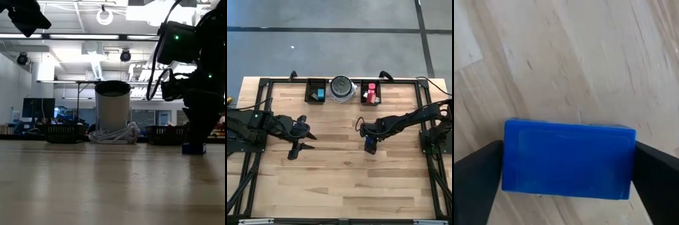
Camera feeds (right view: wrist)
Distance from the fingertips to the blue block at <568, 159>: 0.8 inches.
